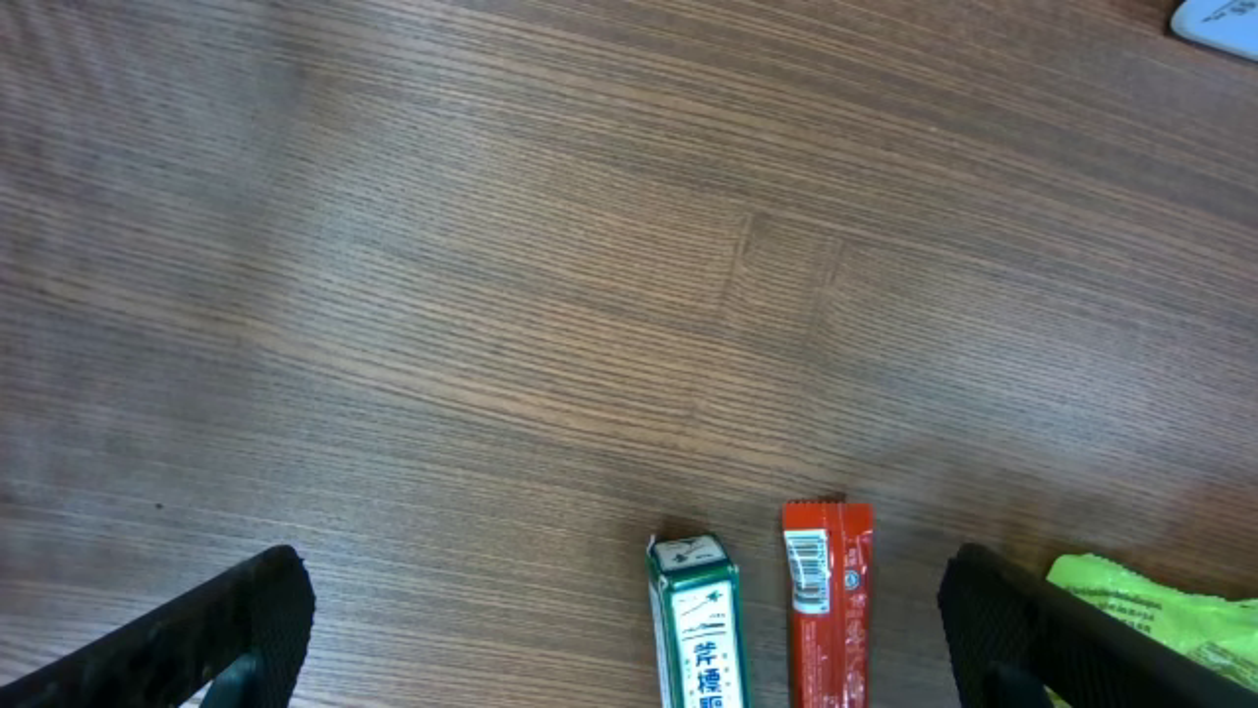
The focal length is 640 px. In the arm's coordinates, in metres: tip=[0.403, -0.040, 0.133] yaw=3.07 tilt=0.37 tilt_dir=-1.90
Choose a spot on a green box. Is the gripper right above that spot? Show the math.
Green box: pixel (696, 600)
Spot straight below the gripper: (589, 408)
Gap right in the image ≈ 0.038 m
Gap up in the image ≈ -0.064 m
Image right, in the arm's axes = (cos(yaw), sin(yaw)) = (cos(3.07), sin(3.07)) = (-0.997, 0.072)
Image up, in the arm's axes = (-sin(yaw), cos(yaw)) = (-0.072, -0.997)
Move = gap right × image right + gap up × image up = 0.038 × (-0.997, 0.072) + (-0.064) × (-0.072, -0.997) = (-0.033, 0.067) m
Goal = tip + move = (0.403, -0.040) + (-0.033, 0.067) = (0.370, 0.027) m
Length of the move = √((-0.033)² + 0.067²) = 0.075 m
Lined up (within 0.02 m)? 0.075 ≥ 0.02, so no
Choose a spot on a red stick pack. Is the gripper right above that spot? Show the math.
Red stick pack: pixel (828, 528)
Spot straight below the gripper: (589, 408)
Gap right in the image ≈ 0.093 m
Gap up in the image ≈ -0.046 m
Image right, in the arm's axes = (cos(yaw), sin(yaw)) = (cos(3.07), sin(3.07)) = (-0.997, 0.072)
Image up, in the arm's axes = (-sin(yaw), cos(yaw)) = (-0.072, -0.997)
Move = gap right × image right + gap up × image up = 0.093 × (-0.997, 0.072) + (-0.046) × (-0.072, -0.997) = (-0.089, 0.053) m
Goal = tip + move = (0.403, -0.040) + (-0.089, 0.053) = (0.314, 0.013) m
Length of the move = √((-0.089)² + 0.053²) = 0.104 m
Lined up (within 0.02 m)? 0.104 ≥ 0.02, so no
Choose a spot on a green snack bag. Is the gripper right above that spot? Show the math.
Green snack bag: pixel (1203, 626)
Spot straight below the gripper: (589, 408)
Gap right in the image ≈ 0.254 m
Gap up in the image ≈ -0.090 m
Image right, in the arm's axes = (cos(yaw), sin(yaw)) = (cos(3.07), sin(3.07)) = (-0.997, 0.072)
Image up, in the arm's axes = (-sin(yaw), cos(yaw)) = (-0.072, -0.997)
Move = gap right × image right + gap up × image up = 0.254 × (-0.997, 0.072) + (-0.090) × (-0.072, -0.997) = (-0.247, 0.108) m
Goal = tip + move = (0.403, -0.040) + (-0.247, 0.108) = (0.156, 0.068) m
Length of the move = √((-0.247)² + 0.108²) = 0.270 m
Lined up (within 0.02 m)? 0.270 ≥ 0.02, so no
